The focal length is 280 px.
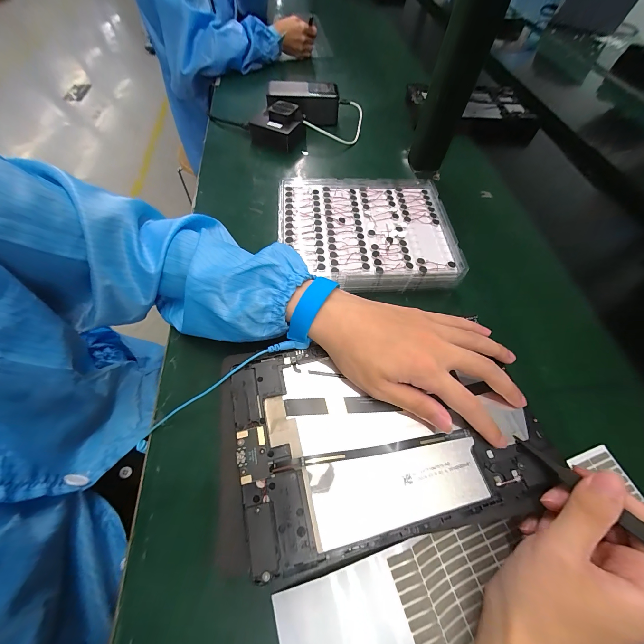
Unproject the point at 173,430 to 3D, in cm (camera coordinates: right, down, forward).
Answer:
(-13.4, 9.8, 24.9)

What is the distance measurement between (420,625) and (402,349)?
185 millimetres

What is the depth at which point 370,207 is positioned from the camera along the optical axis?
36.6 centimetres

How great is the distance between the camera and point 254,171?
17.84 inches

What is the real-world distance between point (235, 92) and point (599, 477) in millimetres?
854

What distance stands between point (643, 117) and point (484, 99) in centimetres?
67.5

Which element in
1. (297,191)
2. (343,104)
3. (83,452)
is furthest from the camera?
(343,104)

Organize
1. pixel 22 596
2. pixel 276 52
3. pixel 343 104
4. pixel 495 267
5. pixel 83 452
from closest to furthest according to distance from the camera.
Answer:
1. pixel 22 596
2. pixel 83 452
3. pixel 495 267
4. pixel 343 104
5. pixel 276 52

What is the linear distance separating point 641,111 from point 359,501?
53.59 inches

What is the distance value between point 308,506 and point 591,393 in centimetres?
31.6

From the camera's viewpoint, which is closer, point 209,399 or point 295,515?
point 295,515

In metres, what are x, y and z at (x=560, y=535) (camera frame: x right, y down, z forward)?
(0.141, 0.126, 0.163)

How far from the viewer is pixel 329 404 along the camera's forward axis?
0.228 metres

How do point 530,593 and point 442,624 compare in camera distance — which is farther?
point 442,624

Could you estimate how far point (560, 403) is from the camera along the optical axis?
0.930 ft

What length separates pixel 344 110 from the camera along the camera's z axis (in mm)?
523

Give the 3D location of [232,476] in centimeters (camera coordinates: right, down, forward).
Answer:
(-6.4, 11.1, 19.9)

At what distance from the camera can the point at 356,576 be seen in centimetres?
19.6

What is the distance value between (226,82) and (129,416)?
73.0cm

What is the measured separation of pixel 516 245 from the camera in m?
0.407

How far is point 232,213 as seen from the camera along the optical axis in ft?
1.357

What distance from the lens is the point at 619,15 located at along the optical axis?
898 mm

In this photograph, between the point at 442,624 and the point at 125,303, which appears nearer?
the point at 442,624
